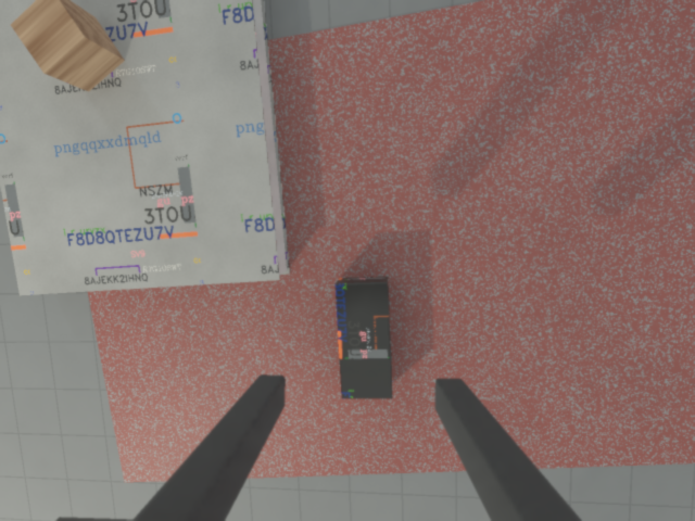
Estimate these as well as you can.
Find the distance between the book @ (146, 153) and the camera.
20.2 cm

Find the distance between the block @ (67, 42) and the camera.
17.2 cm

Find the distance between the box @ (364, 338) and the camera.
20.2 cm

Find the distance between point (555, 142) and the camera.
19.9 cm

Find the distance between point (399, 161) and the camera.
20.9 cm

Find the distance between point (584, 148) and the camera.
19.8 cm

